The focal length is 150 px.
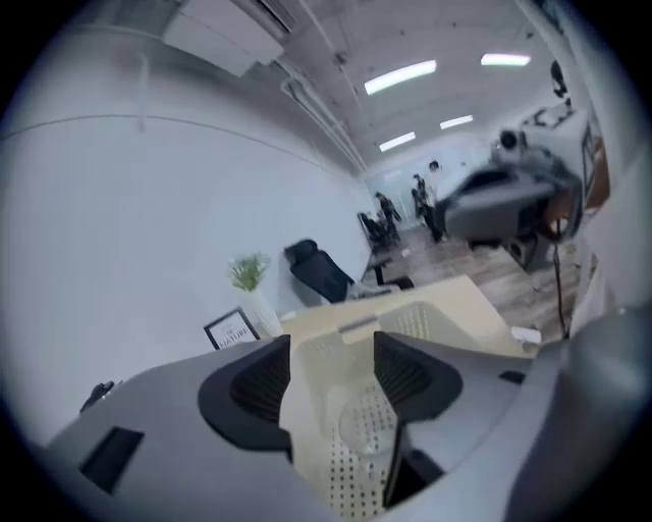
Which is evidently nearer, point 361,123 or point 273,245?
point 273,245

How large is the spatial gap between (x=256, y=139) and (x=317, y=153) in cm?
161.9

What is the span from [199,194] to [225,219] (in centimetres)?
21.5

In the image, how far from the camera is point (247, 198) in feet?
3.229

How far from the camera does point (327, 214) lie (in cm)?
217.0

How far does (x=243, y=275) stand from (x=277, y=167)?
1.336 meters

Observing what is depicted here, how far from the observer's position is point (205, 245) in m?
0.680

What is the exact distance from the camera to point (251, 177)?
104.6cm

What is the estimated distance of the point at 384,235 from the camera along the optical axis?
12.282 feet

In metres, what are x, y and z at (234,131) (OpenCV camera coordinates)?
(-0.783, -1.102, 0.941)

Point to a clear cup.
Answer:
(369, 433)

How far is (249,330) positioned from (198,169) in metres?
0.954

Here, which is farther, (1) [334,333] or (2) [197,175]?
(2) [197,175]

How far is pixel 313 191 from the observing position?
6.387 ft

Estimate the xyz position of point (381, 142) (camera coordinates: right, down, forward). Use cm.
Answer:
(160.2, -359.1, 379.2)

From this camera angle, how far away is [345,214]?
9.791ft

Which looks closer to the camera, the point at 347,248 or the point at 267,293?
the point at 267,293

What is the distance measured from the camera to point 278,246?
1169mm

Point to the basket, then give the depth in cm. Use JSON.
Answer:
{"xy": [432, 317], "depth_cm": 19.8}
